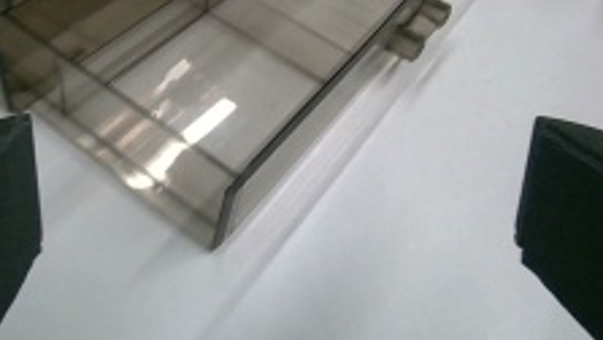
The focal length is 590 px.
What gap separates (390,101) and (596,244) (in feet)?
0.449

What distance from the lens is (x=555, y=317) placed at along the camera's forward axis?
0.585 feet

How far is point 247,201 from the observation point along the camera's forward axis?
0.531 feet

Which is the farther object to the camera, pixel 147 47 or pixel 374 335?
pixel 147 47

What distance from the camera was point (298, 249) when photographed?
0.174 metres

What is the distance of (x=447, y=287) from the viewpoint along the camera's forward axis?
0.177 meters

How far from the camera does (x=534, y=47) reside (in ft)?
0.835

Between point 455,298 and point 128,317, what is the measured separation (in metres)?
0.090

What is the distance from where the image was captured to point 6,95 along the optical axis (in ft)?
0.558

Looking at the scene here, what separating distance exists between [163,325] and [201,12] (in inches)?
4.93

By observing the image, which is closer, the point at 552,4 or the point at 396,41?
the point at 396,41

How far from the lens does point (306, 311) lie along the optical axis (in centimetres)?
16.3

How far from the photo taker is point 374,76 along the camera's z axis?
224 millimetres

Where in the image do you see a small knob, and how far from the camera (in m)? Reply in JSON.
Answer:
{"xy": [417, 28], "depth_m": 0.218}

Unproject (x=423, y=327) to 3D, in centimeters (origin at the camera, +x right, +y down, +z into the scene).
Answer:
(3.2, 4.2, 16.8)

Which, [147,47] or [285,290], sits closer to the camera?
[285,290]

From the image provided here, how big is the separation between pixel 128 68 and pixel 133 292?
8.3 cm

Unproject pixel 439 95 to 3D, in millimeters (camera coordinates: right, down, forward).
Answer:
(50, -28, 225)
